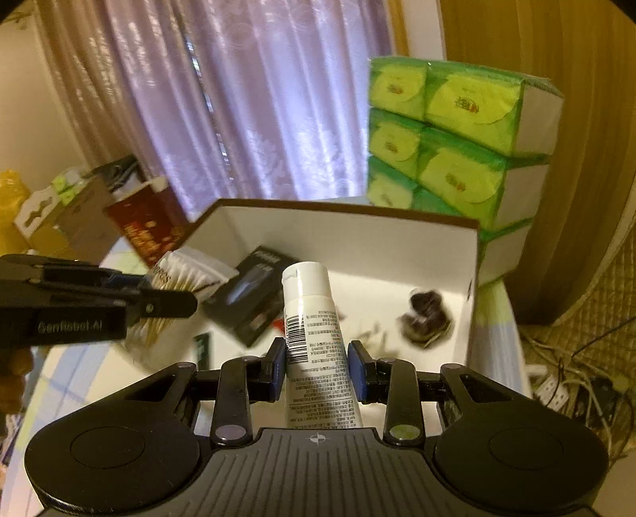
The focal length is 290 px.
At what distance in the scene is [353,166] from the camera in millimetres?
1249

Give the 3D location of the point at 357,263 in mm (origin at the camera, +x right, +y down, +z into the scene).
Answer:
(50, -14, 360)

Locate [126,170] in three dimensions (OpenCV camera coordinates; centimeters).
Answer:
(-92.9, -51.2, 116.5)

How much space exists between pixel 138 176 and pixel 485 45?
1.496 meters

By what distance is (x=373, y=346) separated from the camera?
311mm

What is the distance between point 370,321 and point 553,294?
0.629 m

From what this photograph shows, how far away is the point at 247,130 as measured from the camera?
116.8 centimetres

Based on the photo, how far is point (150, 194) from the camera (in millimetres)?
379

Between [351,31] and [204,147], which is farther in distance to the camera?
[204,147]

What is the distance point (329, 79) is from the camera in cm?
98.2

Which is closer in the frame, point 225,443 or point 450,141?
point 225,443

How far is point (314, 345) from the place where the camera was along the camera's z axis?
0.126 meters

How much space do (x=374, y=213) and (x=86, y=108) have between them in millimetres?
1780

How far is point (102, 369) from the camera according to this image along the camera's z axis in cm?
35.6

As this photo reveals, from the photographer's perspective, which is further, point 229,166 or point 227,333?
point 229,166

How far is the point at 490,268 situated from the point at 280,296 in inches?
9.88

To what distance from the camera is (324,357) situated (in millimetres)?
123
